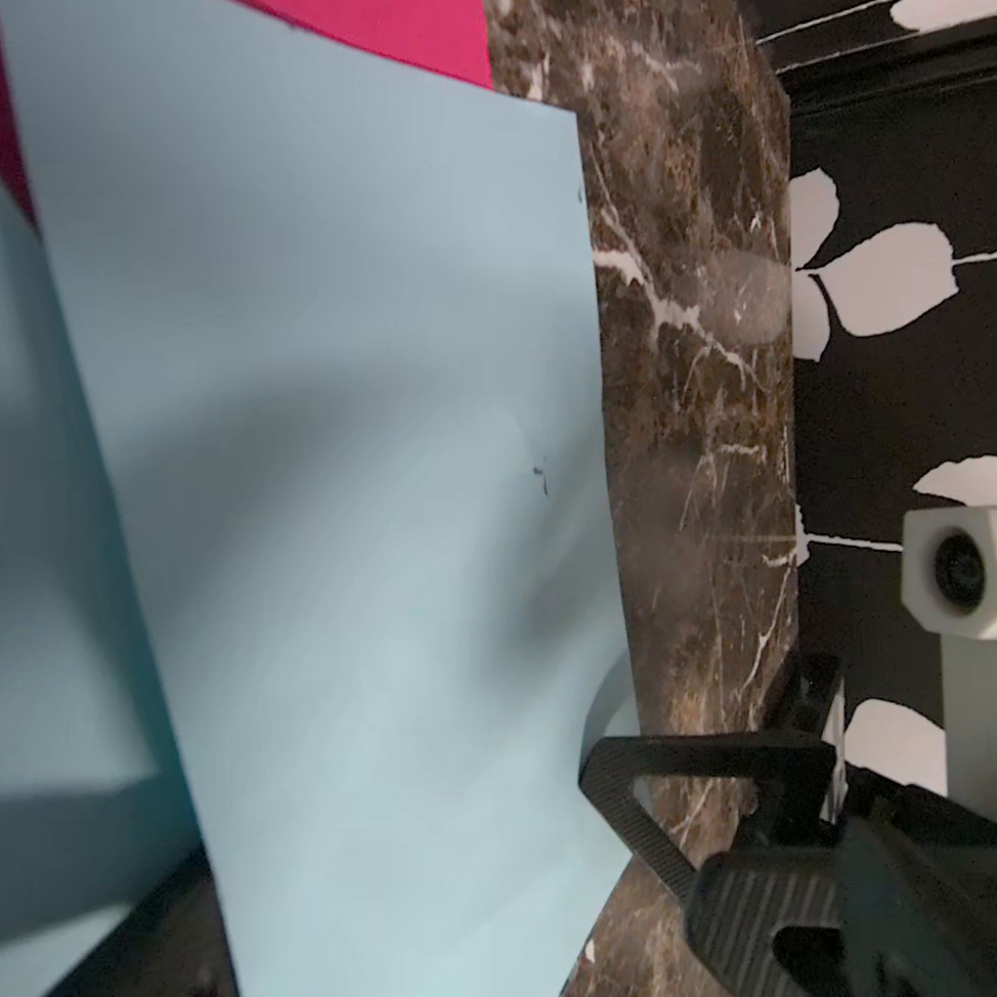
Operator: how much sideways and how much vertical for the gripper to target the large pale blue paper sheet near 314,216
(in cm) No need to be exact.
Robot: 4 centimetres to the left and 7 centimetres up.
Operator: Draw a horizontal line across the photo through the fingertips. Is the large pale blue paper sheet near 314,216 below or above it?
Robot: Above.
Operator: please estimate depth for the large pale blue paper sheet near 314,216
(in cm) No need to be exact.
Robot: 11 centimetres.
